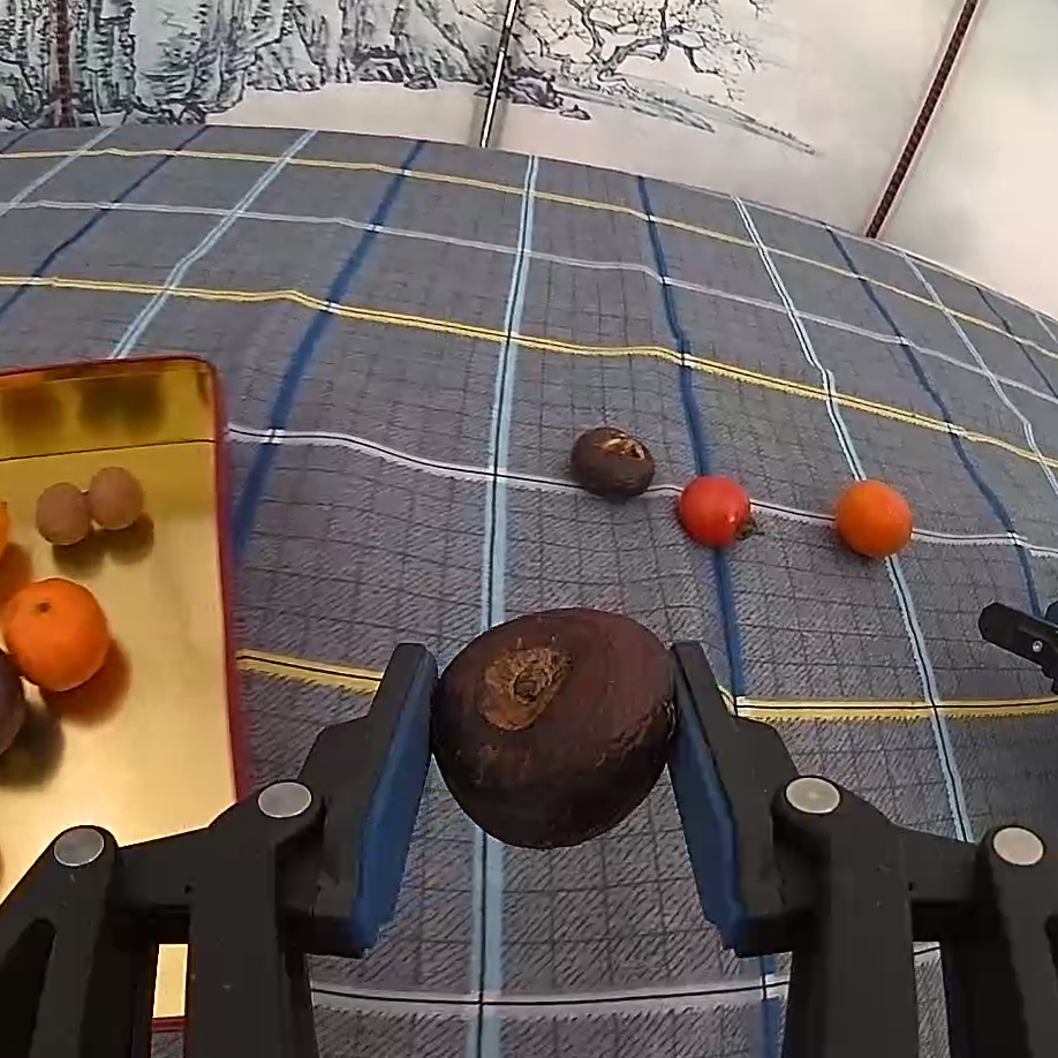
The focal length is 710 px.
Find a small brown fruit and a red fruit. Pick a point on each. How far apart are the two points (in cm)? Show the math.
Small brown fruit: pixel (611, 461), depth ≈ 31.2 cm
Red fruit: pixel (715, 509), depth ≈ 30.0 cm
Difference across the image ≈ 4.9 cm
Depth difference = 31.2 − 30.0 = 1.2 cm
Total distance = √(difference across the image² + depth difference²) = √(4.9² + 1.2²) = 5.0 cm
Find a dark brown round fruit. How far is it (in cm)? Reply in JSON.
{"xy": [552, 727], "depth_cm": 9.7}
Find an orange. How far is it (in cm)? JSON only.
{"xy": [871, 516], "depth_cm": 31.5}
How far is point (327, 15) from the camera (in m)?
0.59
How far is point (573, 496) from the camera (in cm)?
31.9
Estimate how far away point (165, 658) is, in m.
0.22
